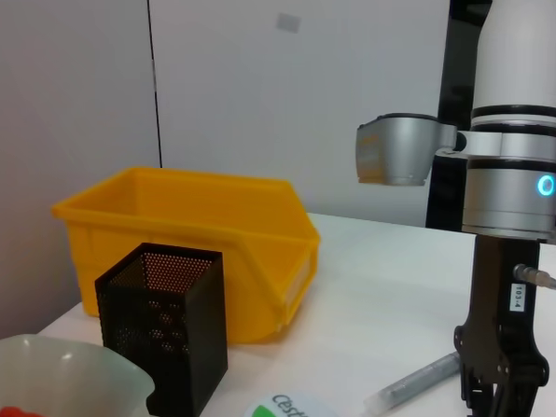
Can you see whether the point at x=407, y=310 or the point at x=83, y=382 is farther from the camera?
point at x=407, y=310
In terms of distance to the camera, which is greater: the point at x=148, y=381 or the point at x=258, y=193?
point at x=258, y=193
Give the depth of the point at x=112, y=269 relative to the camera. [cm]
42
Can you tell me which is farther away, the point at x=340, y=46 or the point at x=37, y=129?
point at x=340, y=46
